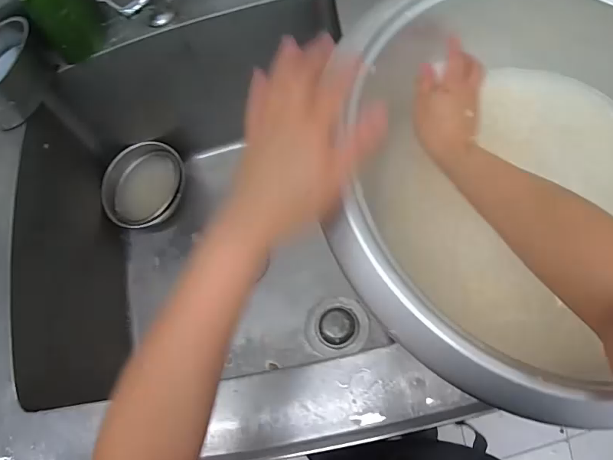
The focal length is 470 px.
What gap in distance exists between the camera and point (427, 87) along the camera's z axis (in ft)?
1.40

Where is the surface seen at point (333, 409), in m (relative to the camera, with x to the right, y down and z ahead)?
(0.022, 0.176, 0.442)

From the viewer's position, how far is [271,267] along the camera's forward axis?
0.83m

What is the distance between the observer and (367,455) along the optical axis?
40.7 centimetres

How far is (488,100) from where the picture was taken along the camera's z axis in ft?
1.68

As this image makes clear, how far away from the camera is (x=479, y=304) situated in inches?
16.79

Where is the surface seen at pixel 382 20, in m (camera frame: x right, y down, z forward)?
(0.058, -0.188, 0.388)

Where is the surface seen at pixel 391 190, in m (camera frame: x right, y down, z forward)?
(0.084, -0.040, 0.469)

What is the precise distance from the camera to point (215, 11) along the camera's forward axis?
2.197 feet

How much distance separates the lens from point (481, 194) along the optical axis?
1.163 feet

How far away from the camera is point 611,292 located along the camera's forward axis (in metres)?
0.23

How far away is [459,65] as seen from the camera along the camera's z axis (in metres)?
0.42
